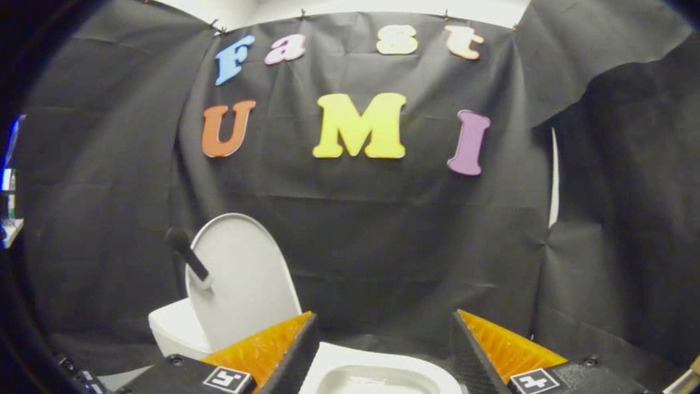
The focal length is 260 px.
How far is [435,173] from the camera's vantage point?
103.8 cm

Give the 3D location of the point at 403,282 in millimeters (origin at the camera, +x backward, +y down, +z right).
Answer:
(-1078, 432, 228)

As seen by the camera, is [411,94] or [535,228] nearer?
[535,228]

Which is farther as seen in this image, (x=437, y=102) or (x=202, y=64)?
(x=202, y=64)

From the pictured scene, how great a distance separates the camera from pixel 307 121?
1.176 meters

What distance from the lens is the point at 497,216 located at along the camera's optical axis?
94.4 centimetres

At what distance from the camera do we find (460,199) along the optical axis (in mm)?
1013

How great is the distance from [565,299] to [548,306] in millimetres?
112

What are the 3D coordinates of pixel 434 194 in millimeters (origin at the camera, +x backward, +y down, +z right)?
(-1040, -12, 349)

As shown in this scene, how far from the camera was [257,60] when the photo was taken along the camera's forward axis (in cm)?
129.5

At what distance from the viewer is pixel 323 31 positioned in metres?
1.227

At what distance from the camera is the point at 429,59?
1079 millimetres

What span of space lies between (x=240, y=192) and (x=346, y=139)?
627 mm

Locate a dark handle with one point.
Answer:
(187,254)

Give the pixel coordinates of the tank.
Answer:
(173, 329)

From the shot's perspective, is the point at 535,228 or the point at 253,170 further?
the point at 253,170

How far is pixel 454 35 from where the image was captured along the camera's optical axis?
1.047 m

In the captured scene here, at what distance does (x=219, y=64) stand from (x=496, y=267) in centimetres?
209.8

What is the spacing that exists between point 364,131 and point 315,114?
10.55 inches
